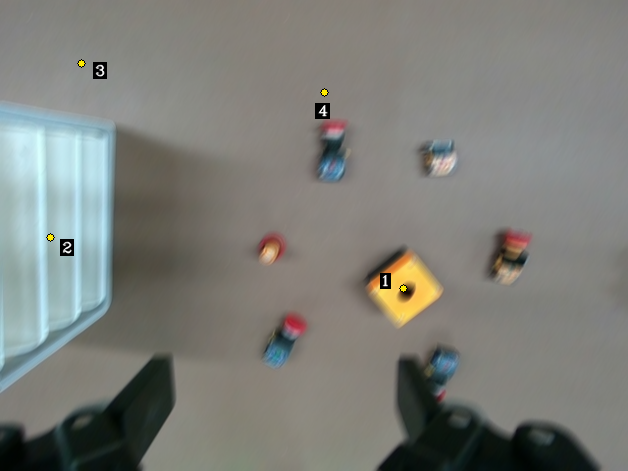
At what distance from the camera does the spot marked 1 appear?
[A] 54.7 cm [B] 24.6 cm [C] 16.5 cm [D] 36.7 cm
[A] 54.7 cm

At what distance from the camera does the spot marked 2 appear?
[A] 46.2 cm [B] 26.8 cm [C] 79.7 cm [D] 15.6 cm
[A] 46.2 cm

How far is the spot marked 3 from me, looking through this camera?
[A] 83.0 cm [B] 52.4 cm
[B] 52.4 cm

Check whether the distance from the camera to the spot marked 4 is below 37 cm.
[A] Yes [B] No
[B] No

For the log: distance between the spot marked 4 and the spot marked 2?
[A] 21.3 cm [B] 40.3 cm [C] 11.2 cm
[B] 40.3 cm

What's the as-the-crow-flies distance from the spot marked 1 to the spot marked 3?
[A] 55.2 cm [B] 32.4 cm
[A] 55.2 cm

